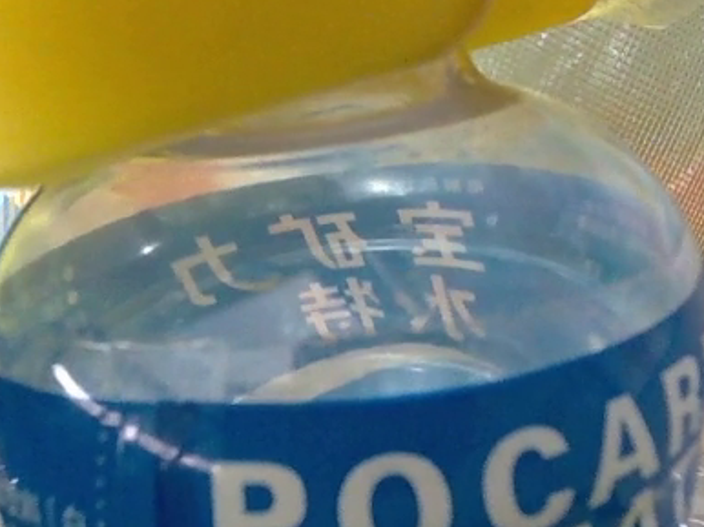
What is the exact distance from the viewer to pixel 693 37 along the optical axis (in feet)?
0.943

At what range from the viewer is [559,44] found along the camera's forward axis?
285mm

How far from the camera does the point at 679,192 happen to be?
13.47 inches

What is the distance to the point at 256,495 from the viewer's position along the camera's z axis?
4.9 centimetres

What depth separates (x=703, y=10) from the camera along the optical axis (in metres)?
0.278

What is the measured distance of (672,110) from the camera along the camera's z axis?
1.011 feet

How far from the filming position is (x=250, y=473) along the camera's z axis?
4.9cm
